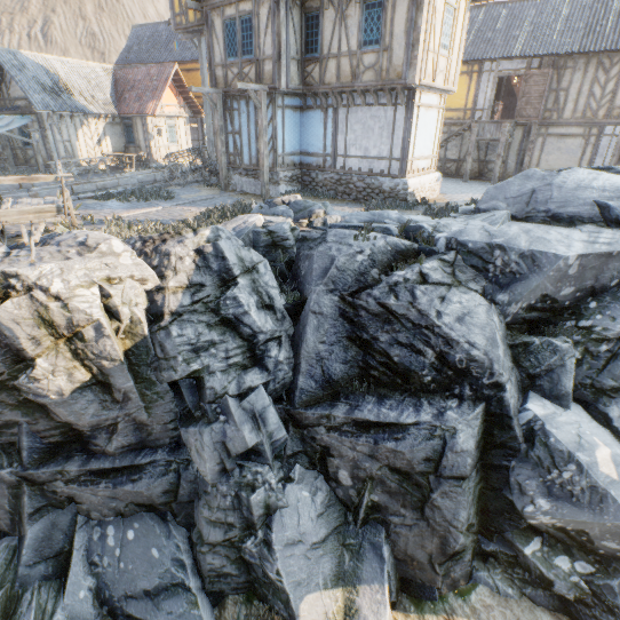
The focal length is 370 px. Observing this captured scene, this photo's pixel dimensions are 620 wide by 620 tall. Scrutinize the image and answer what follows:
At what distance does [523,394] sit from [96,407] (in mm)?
10104

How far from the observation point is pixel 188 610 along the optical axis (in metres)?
8.08

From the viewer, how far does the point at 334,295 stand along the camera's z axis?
8.89 metres

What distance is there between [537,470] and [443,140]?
16633mm

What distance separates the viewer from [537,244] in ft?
29.9

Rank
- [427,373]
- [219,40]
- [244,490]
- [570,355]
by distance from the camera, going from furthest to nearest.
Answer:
1. [219,40]
2. [570,355]
3. [427,373]
4. [244,490]

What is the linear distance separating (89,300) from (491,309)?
351 inches

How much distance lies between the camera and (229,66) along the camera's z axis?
14.2 meters

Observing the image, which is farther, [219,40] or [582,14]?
[582,14]

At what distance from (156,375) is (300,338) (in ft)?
10.9

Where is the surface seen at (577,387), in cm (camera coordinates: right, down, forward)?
(743, 212, 1048)

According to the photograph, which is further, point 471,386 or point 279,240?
point 279,240

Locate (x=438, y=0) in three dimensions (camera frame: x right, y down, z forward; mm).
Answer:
(4046, -9749, 11146)

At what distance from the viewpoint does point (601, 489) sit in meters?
8.29

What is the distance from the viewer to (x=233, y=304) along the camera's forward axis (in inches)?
327

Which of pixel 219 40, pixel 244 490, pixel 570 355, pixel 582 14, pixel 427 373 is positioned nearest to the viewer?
pixel 244 490

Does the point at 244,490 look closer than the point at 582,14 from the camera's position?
Yes

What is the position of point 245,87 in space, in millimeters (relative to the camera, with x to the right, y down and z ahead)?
(-2305, -7942, 12617)

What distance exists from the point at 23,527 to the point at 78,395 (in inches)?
158

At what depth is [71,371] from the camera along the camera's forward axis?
7434mm

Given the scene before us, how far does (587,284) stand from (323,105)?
36.0 ft

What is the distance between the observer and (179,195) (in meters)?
15.5

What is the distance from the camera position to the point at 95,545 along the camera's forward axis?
29.0ft
